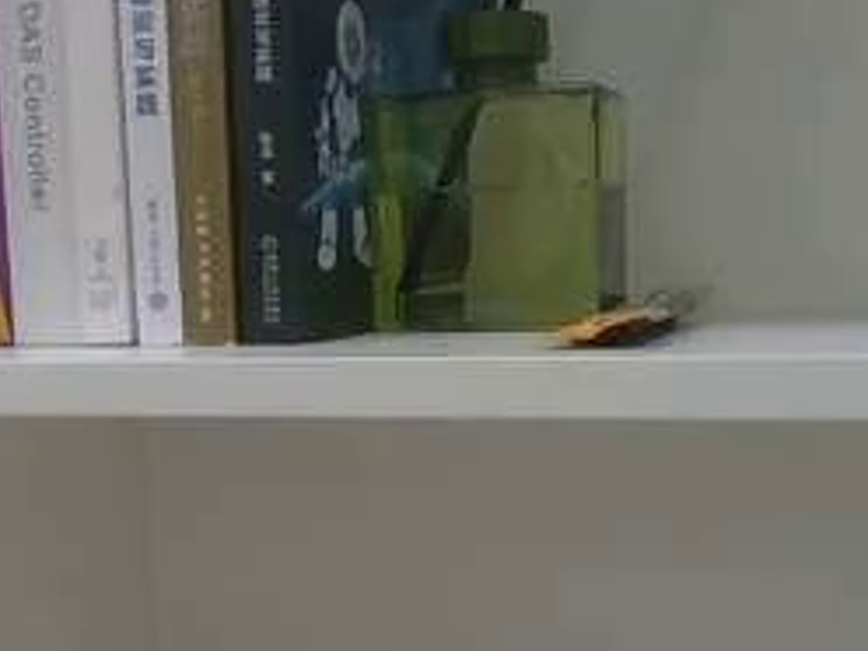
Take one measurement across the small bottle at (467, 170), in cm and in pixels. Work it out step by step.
Actual span ≈ 9.5 cm
Opposite edges: (373, 174), (625, 166)
Span in the image = √((625 - 373)² + (174 - 166)²) = 252 px
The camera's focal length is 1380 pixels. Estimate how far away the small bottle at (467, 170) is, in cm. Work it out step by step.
Distance from the camera = focal length × actual span / span in the image = 1380 × 9.5 / 252 = 52.0 cm
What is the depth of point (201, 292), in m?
0.48
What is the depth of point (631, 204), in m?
0.62
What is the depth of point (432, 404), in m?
0.41
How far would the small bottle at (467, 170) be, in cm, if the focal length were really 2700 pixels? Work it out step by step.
Distance from the camera = focal length × actual span / span in the image = 2700 × 9.5 / 252 = 101.8 cm
